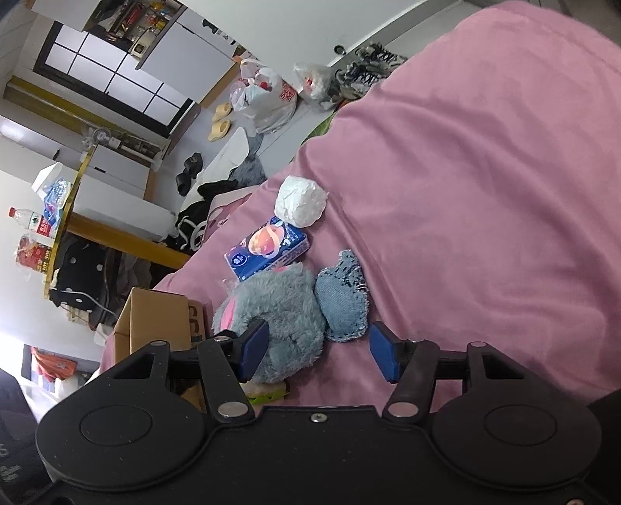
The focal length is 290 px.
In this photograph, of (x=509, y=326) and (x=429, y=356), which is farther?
(x=509, y=326)

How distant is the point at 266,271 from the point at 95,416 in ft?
0.57

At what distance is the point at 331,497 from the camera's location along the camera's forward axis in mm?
34

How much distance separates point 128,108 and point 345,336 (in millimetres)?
3146

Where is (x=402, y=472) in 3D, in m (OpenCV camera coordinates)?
(0.014, 0.037, 0.038)

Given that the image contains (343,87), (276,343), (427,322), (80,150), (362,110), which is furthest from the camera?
(80,150)

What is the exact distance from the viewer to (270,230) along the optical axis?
264 millimetres

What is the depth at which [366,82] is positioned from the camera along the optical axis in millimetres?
828

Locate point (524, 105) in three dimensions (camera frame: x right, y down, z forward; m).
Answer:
(0.151, -0.112, 0.152)

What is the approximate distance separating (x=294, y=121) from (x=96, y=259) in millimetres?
1159

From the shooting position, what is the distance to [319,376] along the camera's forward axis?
213 mm

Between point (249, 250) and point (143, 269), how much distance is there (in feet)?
4.85

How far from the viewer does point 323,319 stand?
0.703 feet

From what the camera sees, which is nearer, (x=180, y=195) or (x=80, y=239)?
(x=80, y=239)

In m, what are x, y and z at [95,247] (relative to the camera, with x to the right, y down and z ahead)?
(-1.136, -0.053, 1.157)

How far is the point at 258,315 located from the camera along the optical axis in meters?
0.19

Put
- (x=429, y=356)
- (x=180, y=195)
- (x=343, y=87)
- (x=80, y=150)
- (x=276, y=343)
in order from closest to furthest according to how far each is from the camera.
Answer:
(x=429, y=356) < (x=276, y=343) < (x=343, y=87) < (x=180, y=195) < (x=80, y=150)

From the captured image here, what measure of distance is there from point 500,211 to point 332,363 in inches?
6.32

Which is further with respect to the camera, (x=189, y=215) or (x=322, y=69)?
(x=189, y=215)

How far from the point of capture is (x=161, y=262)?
1.02 m

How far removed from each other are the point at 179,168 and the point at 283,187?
2.10 m

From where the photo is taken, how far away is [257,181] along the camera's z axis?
1.16m

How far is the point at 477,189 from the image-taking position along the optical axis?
0.17 m
